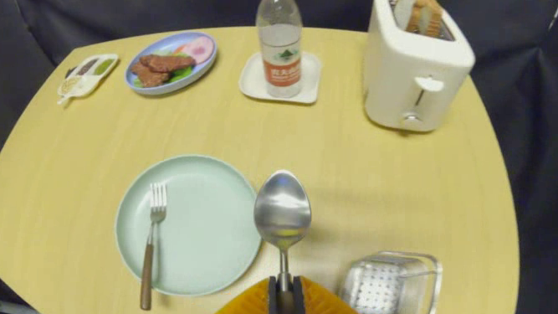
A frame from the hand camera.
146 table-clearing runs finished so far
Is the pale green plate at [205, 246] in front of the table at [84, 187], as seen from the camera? Yes
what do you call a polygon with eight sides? an octagon
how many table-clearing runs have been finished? 146 runs
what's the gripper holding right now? a metal spoon
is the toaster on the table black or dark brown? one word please white
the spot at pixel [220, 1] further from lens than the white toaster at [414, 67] Yes
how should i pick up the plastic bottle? grip it gently around the middle and keep it upright so it doesn't get squashed or tip over.
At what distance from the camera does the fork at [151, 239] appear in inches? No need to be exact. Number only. 12
